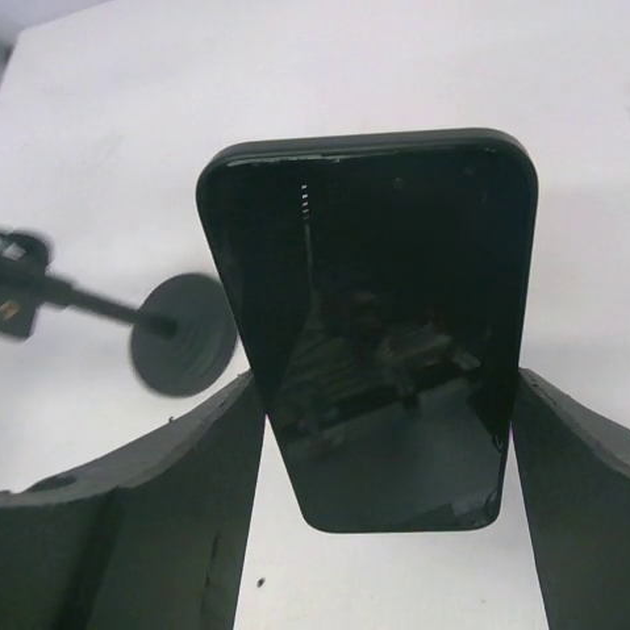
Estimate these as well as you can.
(1) Can you tell whether the phone is broader than 200 millimeters? Return a boolean.
Solution: false
